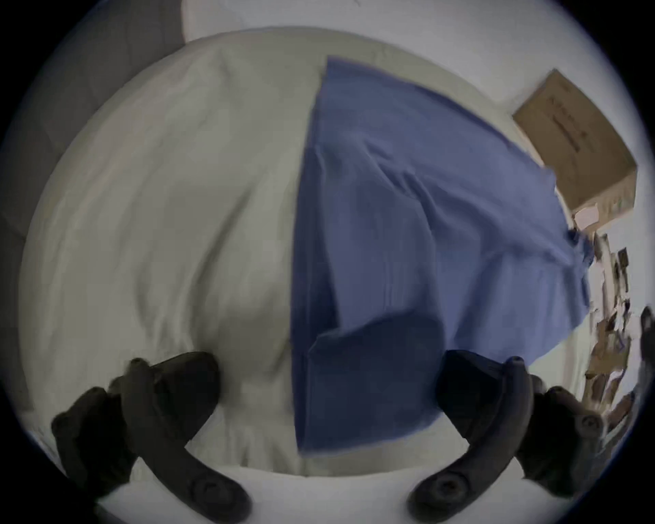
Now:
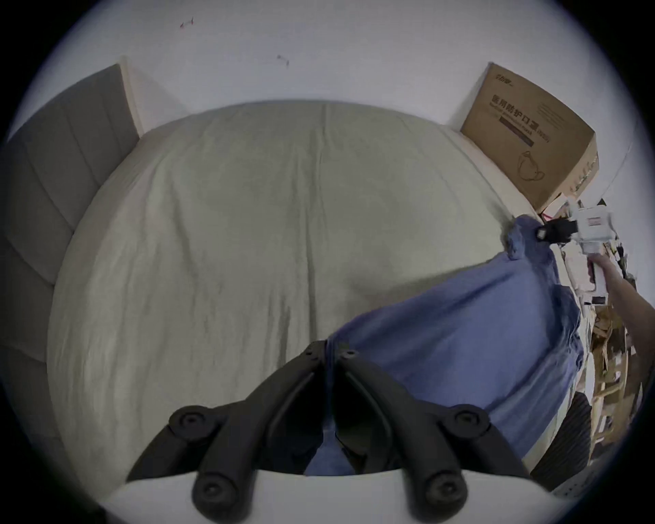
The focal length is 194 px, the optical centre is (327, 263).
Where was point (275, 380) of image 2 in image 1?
on the gripper
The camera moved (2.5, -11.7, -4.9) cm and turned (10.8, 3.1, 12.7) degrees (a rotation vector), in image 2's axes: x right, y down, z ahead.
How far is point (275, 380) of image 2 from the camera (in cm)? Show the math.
Match in image 1: it moves with the camera, so can't triangulate
Depth by eye: about 6.9 cm
